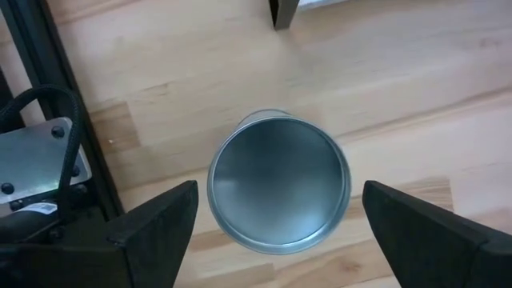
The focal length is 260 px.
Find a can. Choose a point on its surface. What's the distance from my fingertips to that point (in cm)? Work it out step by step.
Where the fingertips would meet: pixel (282, 191), depth: about 11.0 cm
Can: pixel (278, 190), depth: about 12.7 cm
Forward = object depth - fingertip depth = 12.7 - 11.0 = 1.7 cm
Right of the fingertips: about 0.0 cm
Down from the fingertips: about 0.3 cm
Straight-line distance = sqrt(forward^2 + right^2 + down^2) = sqrt(1.7^2 + 0.0^2 + 0.3^2) = 1.7 cm
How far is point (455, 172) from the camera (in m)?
0.231
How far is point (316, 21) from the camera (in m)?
0.206
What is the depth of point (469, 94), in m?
0.218
